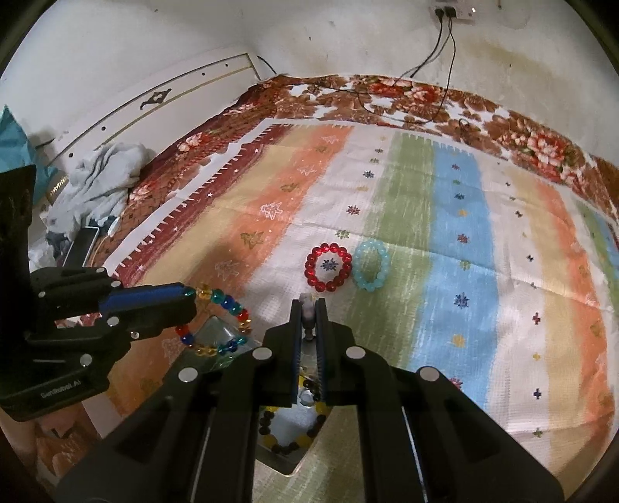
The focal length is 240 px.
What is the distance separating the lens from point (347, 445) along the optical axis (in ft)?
0.571

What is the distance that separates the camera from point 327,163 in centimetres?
48.9

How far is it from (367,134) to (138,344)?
0.668 meters

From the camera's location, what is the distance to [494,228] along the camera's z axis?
1.075 feet

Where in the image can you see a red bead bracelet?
(328, 267)

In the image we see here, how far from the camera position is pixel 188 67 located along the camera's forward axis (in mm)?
675

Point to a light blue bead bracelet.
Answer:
(370, 264)

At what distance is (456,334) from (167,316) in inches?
11.44

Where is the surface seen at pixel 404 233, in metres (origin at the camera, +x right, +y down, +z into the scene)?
(0.145, -0.025, 0.345)

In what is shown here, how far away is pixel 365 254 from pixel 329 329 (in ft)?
0.794

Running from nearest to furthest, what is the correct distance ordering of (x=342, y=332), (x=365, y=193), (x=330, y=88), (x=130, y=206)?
1. (x=342, y=332)
2. (x=365, y=193)
3. (x=130, y=206)
4. (x=330, y=88)

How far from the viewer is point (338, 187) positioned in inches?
16.99

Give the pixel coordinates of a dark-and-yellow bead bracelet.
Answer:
(290,445)

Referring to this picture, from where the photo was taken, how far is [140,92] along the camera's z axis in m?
0.556

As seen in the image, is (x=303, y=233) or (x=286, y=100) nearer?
(x=303, y=233)

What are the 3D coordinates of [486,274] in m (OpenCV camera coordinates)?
(0.261, 0.035, 0.277)

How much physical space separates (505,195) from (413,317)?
1.257 feet

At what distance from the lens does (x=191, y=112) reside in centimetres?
75.3

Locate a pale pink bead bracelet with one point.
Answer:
(308, 306)

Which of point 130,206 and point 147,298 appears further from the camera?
point 130,206

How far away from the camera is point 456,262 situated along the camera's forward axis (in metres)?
0.298
